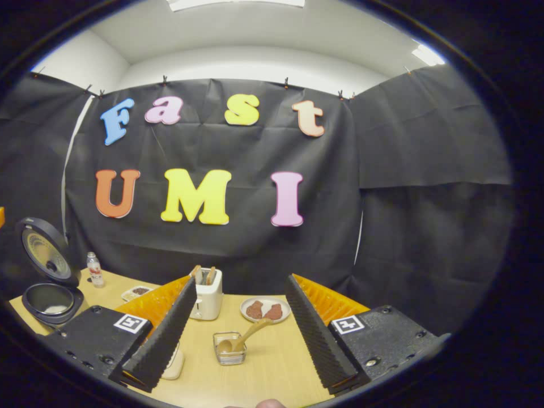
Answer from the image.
Can you see whether the point at x=154, y=273 or the small tray at x=136, y=292 is farther from the camera? -> The point at x=154, y=273
How far does the white toaster at x=207, y=293 lie from the point of view of this shot (meters)? Round it. -> 0.49m
Depth estimate for the point at x=306, y=253, please. Use meters. Round it. -> 0.93m
Camera-wise, the point at x=168, y=269 or the small bottle at x=94, y=270, which is closer? -> The small bottle at x=94, y=270
Please tell me the depth of the point at x=130, y=310 as seen from the camera. Use meters. Round it. -> 0.06m
How far off is the point at x=325, y=321 from whoever took this picture (meters)? Round it. -> 0.08m
Tell me how far into the scene the point at x=181, y=218 sits, measured from the camera. Use meters. Round it. -> 0.84m
